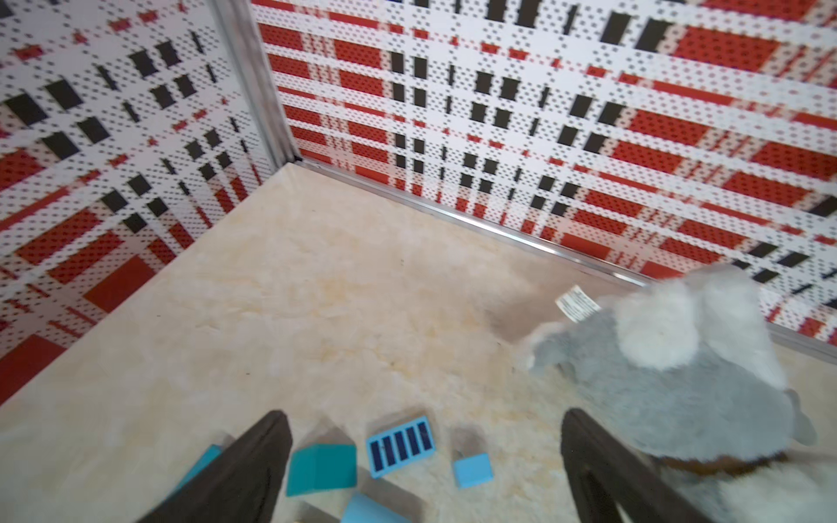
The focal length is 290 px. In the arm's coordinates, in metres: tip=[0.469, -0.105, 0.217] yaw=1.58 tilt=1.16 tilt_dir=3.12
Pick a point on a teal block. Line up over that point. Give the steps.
Teal block: pixel (324, 465)
Going straight down, the gripper lands at: (404, 482)
Gap right in the image ≈ -0.067 m
Gap up in the image ≈ 0.009 m
Image right, in the arm's axes = (cos(yaw), sin(yaw)) = (cos(1.58), sin(1.58)) = (-0.009, 1.000)
Image up, in the arm's axes = (-sin(yaw), cos(yaw)) = (-1.000, -0.009)
Move = gap right × image right + gap up × image up = -0.067 × (-0.009, 1.000) + 0.009 × (-1.000, -0.009) = (-0.008, -0.067) m
Goal = tip + move = (0.469, -0.105) + (-0.008, -0.067) = (0.461, -0.172) m
Length of the move = √((-0.008)² + (-0.067)²) = 0.067 m
Lined up before the move (within 0.02 m)? 0.067 ≥ 0.02, so no
